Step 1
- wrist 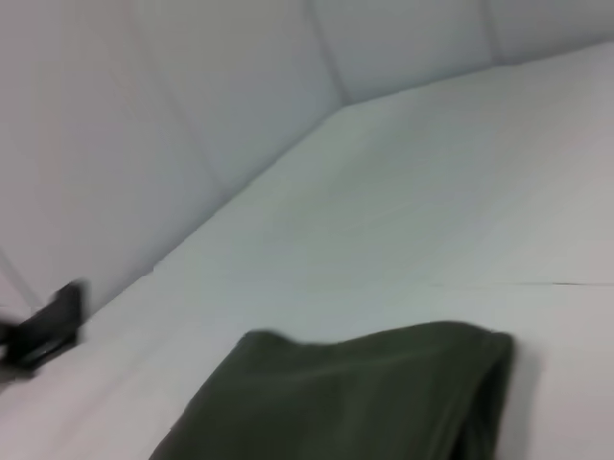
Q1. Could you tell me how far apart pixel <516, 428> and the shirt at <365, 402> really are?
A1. Around 12.3 centimeters

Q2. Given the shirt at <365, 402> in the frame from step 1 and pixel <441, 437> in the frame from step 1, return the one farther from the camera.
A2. The shirt at <365, 402> in the frame from step 1

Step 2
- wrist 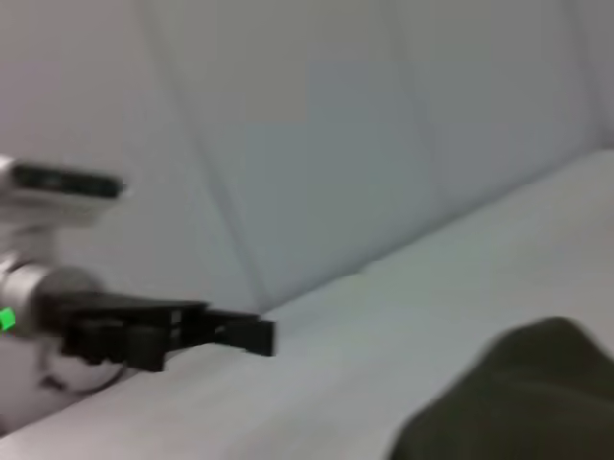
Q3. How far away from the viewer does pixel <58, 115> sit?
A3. Around 78.5 centimeters

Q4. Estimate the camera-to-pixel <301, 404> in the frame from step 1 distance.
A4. Around 49.3 centimeters

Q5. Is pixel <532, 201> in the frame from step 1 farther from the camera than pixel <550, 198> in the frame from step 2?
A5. No

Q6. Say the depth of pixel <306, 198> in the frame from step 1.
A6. Around 93.0 centimeters

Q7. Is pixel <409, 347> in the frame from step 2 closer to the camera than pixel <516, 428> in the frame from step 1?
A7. No

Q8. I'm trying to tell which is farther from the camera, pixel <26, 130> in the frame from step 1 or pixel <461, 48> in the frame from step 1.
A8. Pixel <461, 48> in the frame from step 1

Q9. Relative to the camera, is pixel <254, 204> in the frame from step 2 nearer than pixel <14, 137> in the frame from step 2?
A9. No

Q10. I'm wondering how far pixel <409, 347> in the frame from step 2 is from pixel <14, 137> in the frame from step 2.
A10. Around 57.0 centimeters

